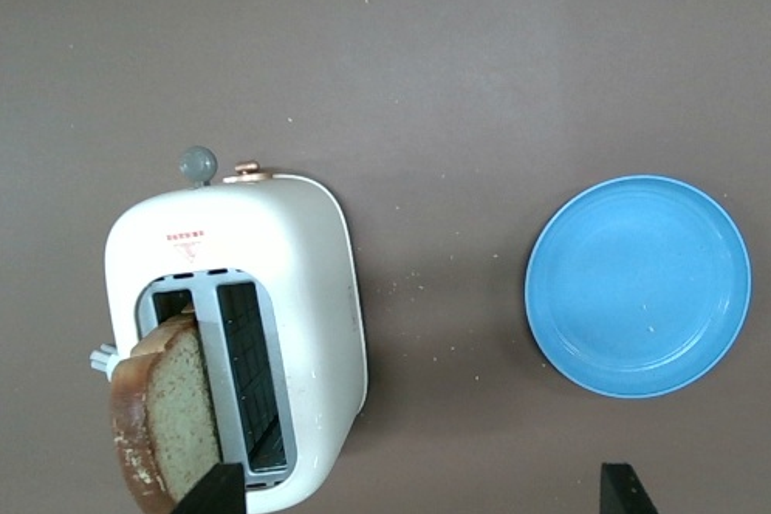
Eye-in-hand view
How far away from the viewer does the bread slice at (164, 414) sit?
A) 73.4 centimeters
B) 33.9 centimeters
B)
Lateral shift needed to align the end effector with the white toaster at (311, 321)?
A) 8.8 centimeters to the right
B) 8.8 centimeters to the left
B)
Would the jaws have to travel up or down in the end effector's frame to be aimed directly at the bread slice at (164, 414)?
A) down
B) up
A)
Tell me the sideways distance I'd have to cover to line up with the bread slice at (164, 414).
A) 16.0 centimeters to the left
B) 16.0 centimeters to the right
A)
